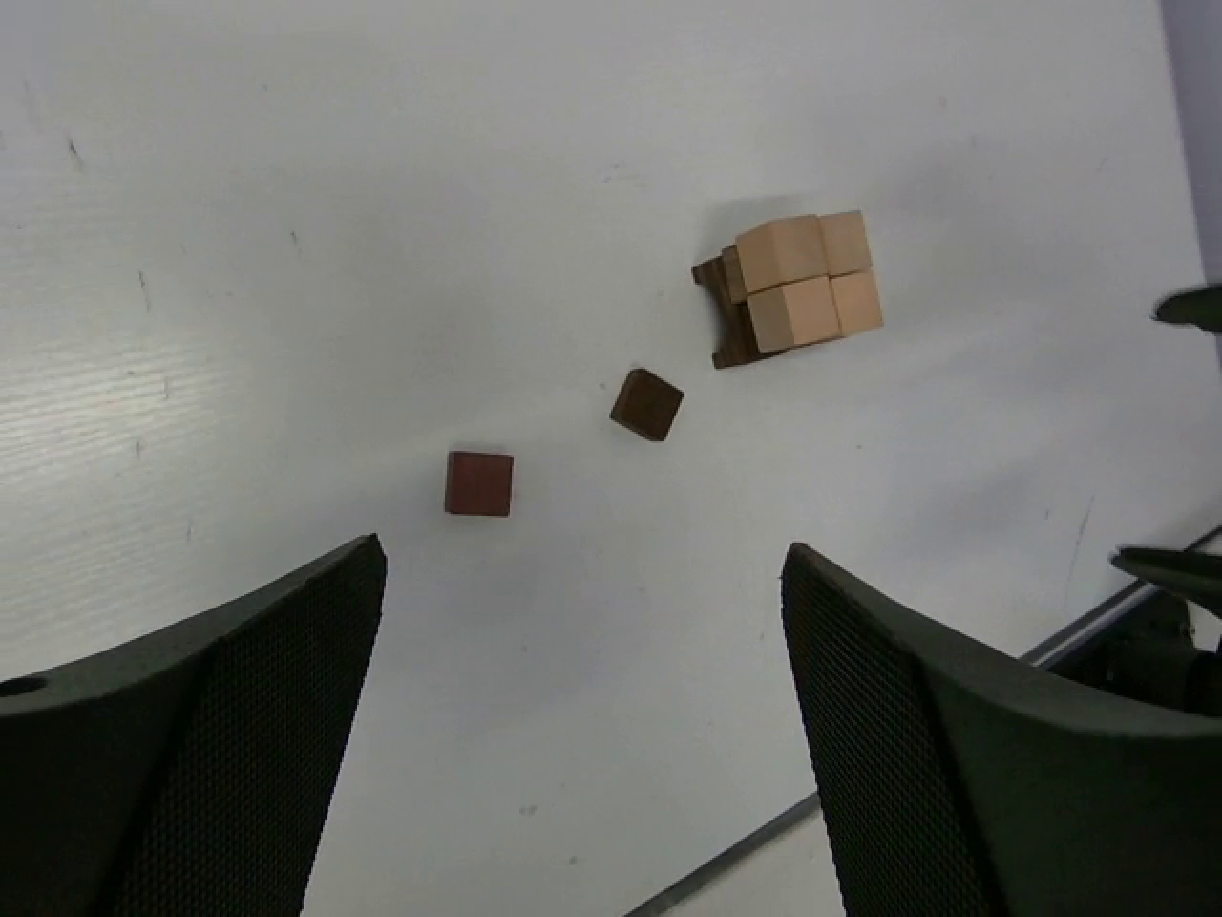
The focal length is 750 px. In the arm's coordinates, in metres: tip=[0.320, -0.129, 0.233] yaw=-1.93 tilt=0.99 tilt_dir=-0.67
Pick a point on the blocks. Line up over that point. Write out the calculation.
Blocks: at (480, 484)
Going straight down, the gripper lands at: (395, 516)
Error right in the image ≈ 0.037 m
Error up in the image ≈ 0.016 m
Image right, in the arm's axes = (cos(yaw), sin(yaw)) = (cos(-1.93), sin(-1.93)) = (-0.352, -0.936)
Image up, in the arm's axes = (-sin(yaw), cos(yaw)) = (0.936, -0.352)
Move = error right * image right + error up * image up = 0.037 * (-0.352, -0.936) + 0.016 * (0.936, -0.352) = (0.002, -0.040) m
New position = tip + move = (0.320, -0.129) + (0.002, -0.040) = (0.322, -0.169) m
Length of the move = sqrt(0.002^2 + (-0.040)^2) = 0.040 m
Lined up before the move (within 0.02 m)? 0.040 >= 0.02, so no
